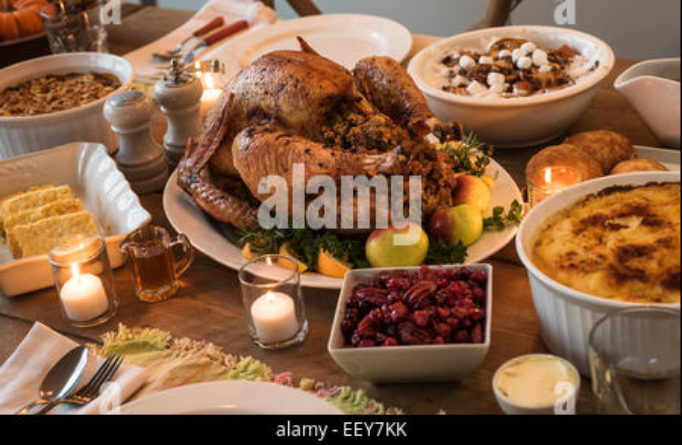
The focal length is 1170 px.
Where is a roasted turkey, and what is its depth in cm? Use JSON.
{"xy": [314, 130], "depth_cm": 144.3}
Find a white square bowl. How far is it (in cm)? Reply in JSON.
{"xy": [408, 354], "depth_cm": 112.6}
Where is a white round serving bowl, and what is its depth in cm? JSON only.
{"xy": [520, 109], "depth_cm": 152.4}
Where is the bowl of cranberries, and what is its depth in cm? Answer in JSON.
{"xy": [412, 323], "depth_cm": 114.4}
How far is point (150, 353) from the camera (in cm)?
126.4
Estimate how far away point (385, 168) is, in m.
1.326
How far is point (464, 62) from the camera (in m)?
1.640
